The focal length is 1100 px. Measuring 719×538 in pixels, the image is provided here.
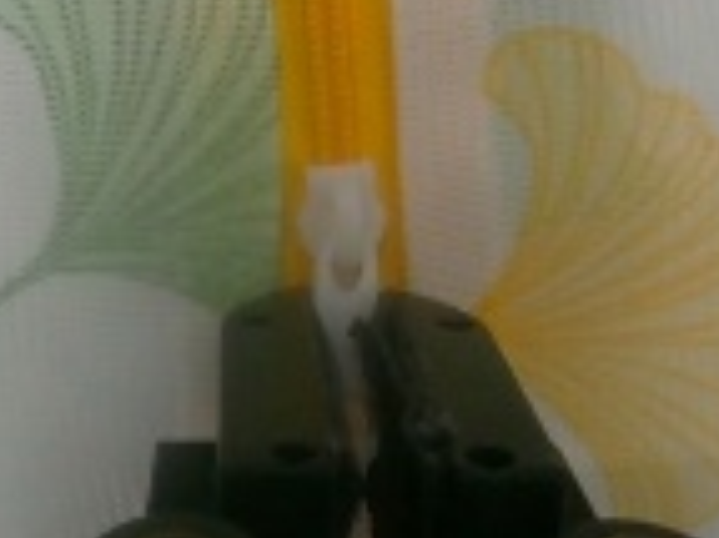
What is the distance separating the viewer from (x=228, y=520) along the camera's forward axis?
0.246ft

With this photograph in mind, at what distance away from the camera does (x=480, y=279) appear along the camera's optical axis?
11.3 cm

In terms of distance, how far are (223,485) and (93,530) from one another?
0.04 meters

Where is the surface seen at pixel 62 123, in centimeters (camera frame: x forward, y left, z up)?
(10.9, 3.0, 1.5)

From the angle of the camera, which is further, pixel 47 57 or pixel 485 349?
pixel 47 57

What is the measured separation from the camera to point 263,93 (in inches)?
4.01

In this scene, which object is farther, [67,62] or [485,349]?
[67,62]

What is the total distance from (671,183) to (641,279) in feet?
0.04

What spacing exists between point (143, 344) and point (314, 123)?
27 millimetres

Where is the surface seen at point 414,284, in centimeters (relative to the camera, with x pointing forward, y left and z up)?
(11.1, -0.5, -0.2)

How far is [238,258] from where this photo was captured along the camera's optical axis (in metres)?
0.10

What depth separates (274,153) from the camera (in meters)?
0.10

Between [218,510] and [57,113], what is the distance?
2.04 inches

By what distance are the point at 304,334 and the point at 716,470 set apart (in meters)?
0.06

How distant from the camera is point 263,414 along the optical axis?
81 millimetres

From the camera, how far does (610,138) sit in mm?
115

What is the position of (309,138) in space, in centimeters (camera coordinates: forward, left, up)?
(10.4, 0.5, 1.2)

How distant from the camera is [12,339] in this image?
0.10 meters

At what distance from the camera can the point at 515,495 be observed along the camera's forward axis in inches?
2.94
